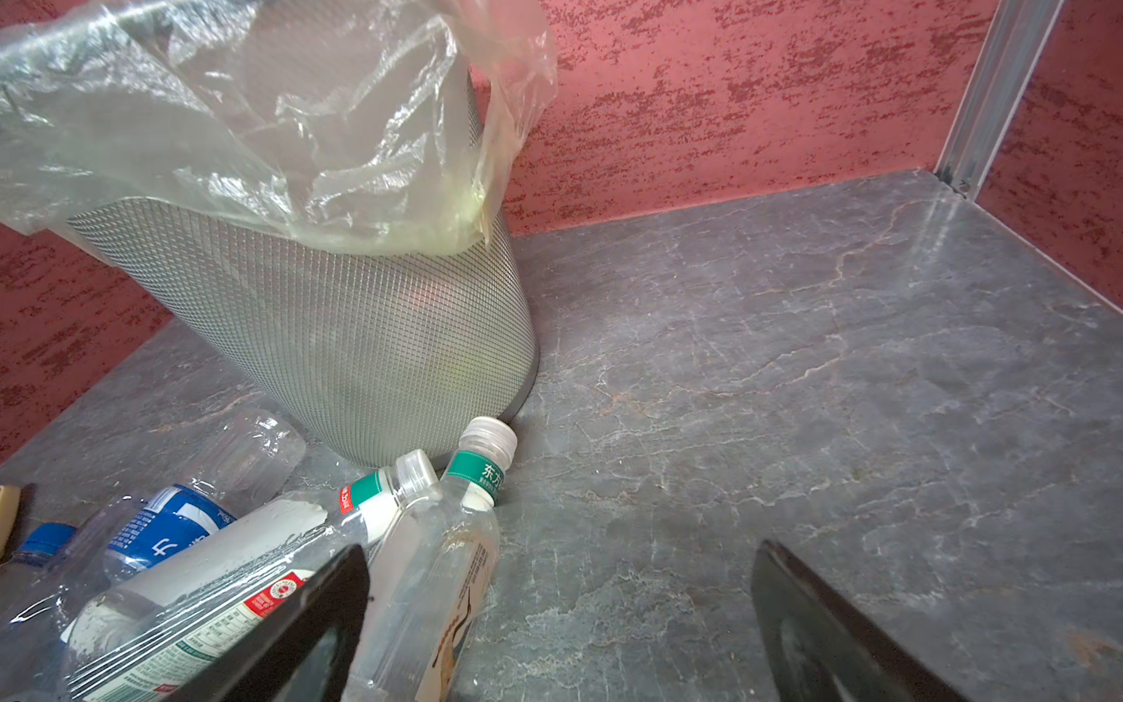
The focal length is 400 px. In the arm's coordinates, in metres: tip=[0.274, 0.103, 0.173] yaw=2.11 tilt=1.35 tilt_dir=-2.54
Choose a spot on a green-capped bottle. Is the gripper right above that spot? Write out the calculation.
Green-capped bottle: pixel (449, 558)
Where the gripper would land: below the image
Offset right in the image ≈ -0.111 m
Offset up in the image ≈ 0.075 m
Image right, in the arm's axes = (cos(yaw), sin(yaw)) = (cos(2.11), sin(2.11)) = (-0.513, 0.858)
Image up, in the arm's axes = (-sin(yaw), cos(yaw)) = (-0.858, -0.513)
Move = offset right × image right + offset up × image up = -0.111 × (-0.513, 0.858) + 0.075 × (-0.858, -0.513) = (-0.007, -0.134) m
Goal = tip + move = (0.274, 0.103) + (-0.007, -0.134) = (0.267, -0.031) m
Distance to move = √((-0.007)² + (-0.134)²) = 0.134 m
Lined up (within 0.02 m)? 0.134 ≥ 0.02, so no
